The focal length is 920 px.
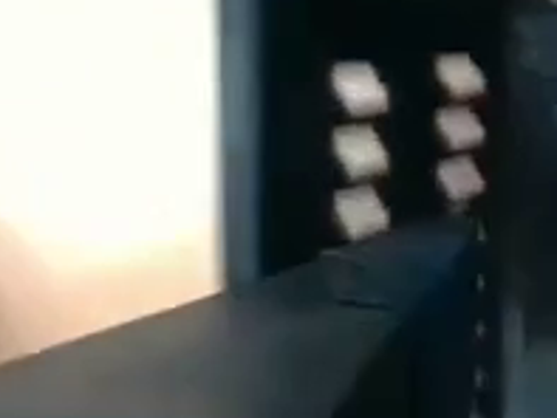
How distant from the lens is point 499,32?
0.132 meters

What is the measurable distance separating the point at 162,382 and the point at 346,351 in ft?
0.035

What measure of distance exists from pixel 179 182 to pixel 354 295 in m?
0.105

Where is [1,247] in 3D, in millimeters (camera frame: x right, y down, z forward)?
(-52, 7, 192)

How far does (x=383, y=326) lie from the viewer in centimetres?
5.8

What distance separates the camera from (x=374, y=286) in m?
0.069

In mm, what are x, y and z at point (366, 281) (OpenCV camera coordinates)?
(7, 5, 70)

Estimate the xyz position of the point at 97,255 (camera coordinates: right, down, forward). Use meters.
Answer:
(-0.032, 0.008, 0.180)

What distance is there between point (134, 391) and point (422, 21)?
86 mm

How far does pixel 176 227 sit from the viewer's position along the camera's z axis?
17.1 cm

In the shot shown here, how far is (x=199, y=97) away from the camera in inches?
6.38

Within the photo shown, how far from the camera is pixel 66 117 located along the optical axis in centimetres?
17.6

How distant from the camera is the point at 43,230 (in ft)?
0.608

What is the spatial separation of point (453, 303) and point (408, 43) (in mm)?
51

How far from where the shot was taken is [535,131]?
134 millimetres

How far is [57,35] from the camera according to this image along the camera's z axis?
0.172 meters
